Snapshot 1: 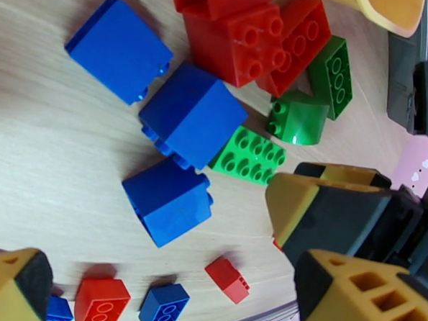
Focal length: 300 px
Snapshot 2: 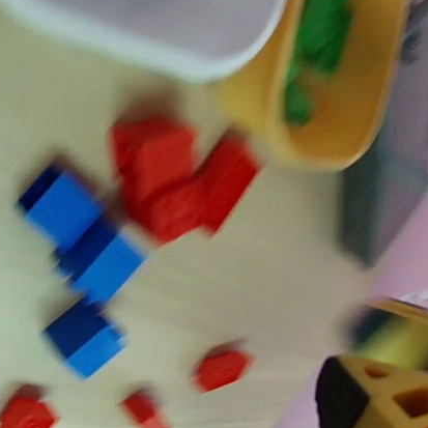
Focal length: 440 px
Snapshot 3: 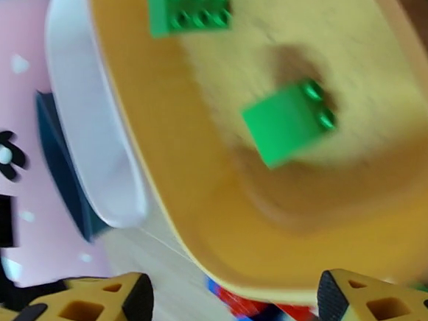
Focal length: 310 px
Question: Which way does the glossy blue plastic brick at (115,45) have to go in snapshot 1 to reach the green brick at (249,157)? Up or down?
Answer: down

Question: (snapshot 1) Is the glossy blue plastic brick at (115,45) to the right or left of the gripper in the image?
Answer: left

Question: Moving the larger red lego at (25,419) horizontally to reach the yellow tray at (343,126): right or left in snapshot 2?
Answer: right

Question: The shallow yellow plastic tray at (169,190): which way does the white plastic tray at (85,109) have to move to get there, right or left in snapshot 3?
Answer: right

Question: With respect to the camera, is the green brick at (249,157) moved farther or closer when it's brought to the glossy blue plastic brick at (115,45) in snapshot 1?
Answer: closer

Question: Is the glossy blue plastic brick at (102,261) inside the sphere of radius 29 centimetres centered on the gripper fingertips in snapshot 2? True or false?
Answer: true

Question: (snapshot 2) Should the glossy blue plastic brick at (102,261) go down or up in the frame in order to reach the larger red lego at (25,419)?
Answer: down

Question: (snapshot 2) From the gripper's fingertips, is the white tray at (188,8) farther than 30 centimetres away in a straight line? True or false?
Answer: false

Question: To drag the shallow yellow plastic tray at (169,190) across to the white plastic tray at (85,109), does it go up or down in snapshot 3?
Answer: up

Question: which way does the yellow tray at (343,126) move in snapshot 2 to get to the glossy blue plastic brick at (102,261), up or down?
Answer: down

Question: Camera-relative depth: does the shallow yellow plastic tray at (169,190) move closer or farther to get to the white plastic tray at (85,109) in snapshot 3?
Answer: farther

